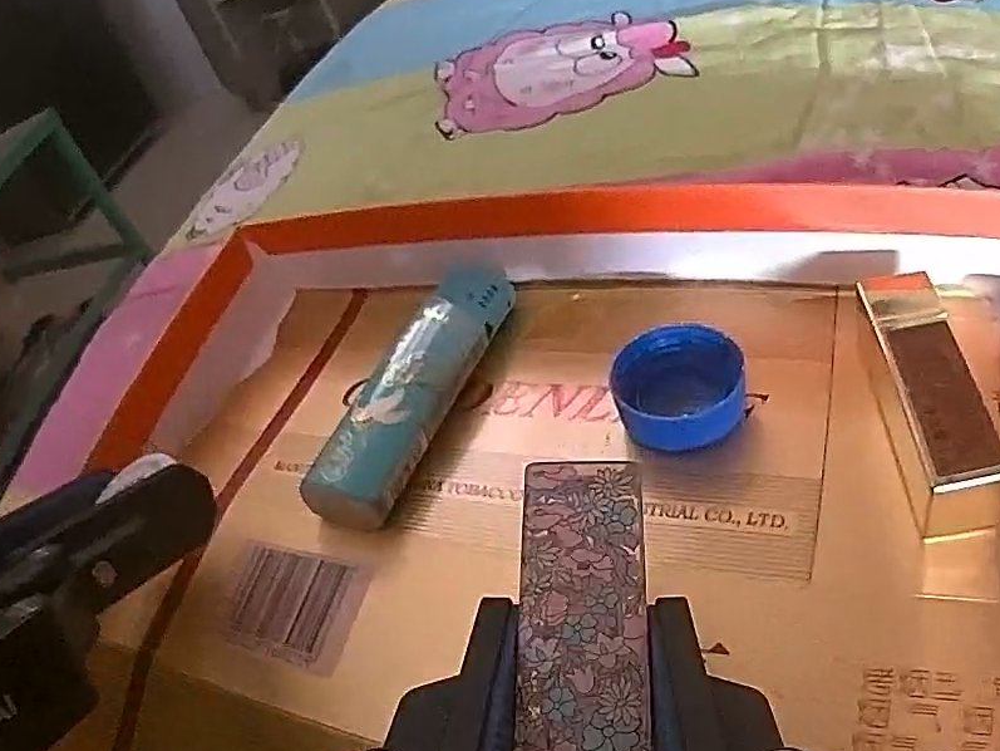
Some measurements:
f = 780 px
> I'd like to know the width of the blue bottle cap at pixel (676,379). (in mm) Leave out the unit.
30
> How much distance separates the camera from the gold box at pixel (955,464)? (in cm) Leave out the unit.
13.2
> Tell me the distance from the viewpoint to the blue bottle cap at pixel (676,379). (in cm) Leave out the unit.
17.8
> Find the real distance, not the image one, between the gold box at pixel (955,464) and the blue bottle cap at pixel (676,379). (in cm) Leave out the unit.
6.9
